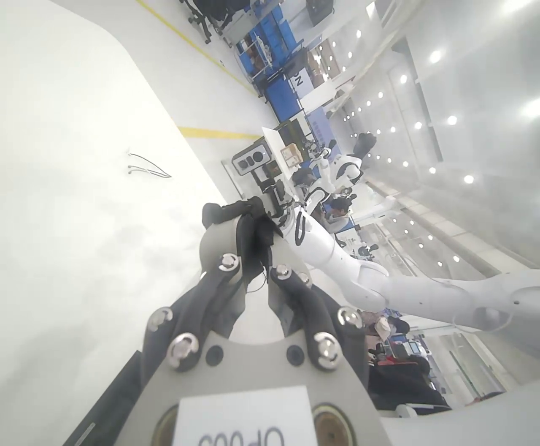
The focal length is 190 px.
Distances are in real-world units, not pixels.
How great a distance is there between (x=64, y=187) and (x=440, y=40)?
659.1 centimetres

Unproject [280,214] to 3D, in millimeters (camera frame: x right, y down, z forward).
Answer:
(34, -11, 308)

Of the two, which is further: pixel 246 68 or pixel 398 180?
pixel 398 180

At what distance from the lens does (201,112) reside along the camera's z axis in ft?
7.172

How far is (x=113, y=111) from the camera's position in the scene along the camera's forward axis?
1.303 feet

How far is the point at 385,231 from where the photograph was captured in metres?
5.970

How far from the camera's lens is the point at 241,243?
0.115 meters

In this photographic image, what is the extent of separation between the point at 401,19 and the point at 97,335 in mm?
6962

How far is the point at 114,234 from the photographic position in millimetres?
305

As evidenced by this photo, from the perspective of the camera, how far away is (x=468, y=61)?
3.641 metres

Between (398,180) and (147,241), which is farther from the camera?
(398,180)

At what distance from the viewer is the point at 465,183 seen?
14.771 ft

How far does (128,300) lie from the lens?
28.4 centimetres

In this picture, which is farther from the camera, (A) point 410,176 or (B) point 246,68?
(A) point 410,176

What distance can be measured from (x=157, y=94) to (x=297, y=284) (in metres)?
2.137

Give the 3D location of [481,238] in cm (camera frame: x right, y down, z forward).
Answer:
(519.0, 39.5, 440.3)

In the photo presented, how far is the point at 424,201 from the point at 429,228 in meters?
1.011

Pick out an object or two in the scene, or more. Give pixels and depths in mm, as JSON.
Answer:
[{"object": "table", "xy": [63, 126], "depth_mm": 304}]
